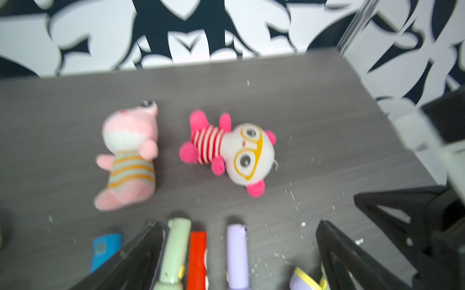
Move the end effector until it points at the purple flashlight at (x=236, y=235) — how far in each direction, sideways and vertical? 0cm left / 18cm down
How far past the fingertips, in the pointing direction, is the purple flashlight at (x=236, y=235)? 12cm
